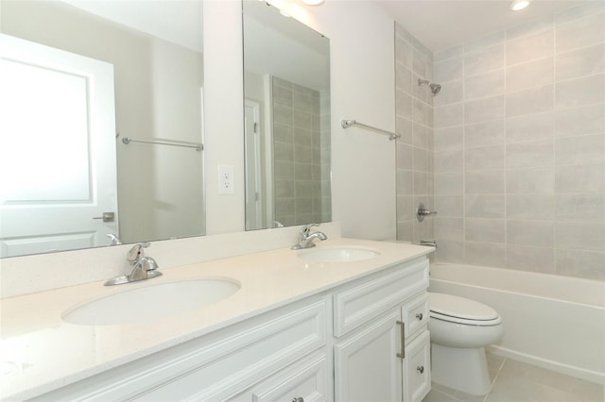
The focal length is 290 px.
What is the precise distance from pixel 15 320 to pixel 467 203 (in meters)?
2.81

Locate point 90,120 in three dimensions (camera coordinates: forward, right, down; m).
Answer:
(0.85, -0.61, -0.23)

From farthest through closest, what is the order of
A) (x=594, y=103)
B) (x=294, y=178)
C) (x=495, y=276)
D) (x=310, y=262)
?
(x=495, y=276)
(x=594, y=103)
(x=294, y=178)
(x=310, y=262)

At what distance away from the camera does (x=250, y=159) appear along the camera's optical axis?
1249mm

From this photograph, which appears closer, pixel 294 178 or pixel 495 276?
pixel 294 178

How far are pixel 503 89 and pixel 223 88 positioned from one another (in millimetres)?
2299

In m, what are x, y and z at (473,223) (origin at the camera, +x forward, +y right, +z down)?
(2.52, 1.46, 0.19)

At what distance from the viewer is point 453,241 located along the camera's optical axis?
104 inches

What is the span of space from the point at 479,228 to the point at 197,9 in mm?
2529

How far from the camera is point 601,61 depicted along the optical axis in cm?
196

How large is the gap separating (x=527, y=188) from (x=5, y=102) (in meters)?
2.90

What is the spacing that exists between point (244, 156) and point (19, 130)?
674 millimetres

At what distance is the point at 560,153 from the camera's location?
212cm

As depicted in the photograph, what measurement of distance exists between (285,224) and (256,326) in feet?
2.54

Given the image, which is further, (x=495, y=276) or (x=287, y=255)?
(x=495, y=276)

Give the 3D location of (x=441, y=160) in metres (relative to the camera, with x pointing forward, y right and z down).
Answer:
(2.68, 1.27, -0.37)

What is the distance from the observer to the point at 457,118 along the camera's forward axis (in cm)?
259

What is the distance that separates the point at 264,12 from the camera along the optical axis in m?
1.30

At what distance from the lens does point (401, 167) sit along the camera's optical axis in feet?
7.43

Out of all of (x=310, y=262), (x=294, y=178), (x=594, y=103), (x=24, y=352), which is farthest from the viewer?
(x=594, y=103)

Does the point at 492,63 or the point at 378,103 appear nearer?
the point at 378,103

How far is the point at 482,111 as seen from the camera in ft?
8.04

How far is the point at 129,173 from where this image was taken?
93cm
